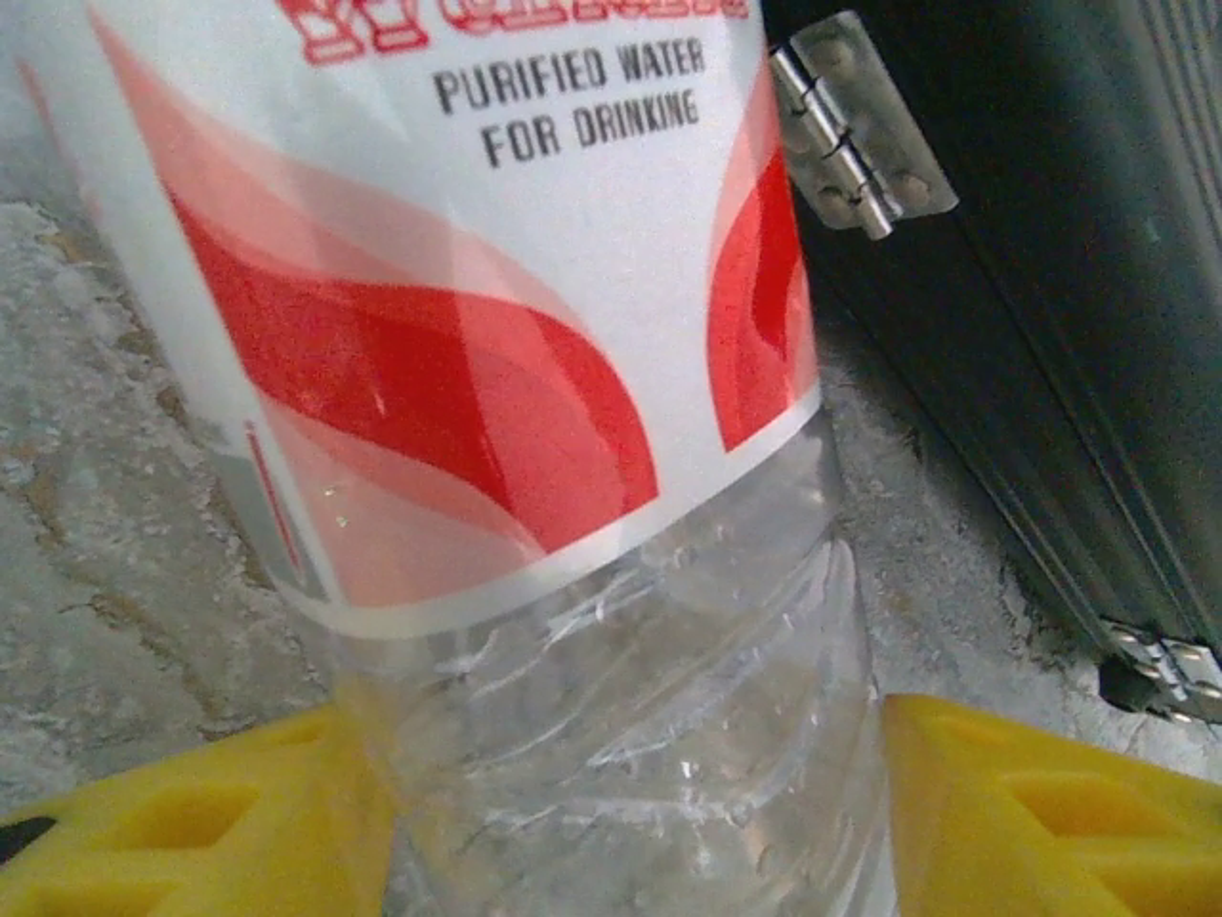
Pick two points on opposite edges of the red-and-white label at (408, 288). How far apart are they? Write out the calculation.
Real span ≈ 5.4 cm
Opposite edges: (157, 330), (793, 224)
Span in pixels = sqrt((793 - 157)^2 + (330 - 224)^2) = 645 px
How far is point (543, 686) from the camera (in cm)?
6.7
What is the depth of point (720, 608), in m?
0.072
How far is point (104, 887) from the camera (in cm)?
5.7
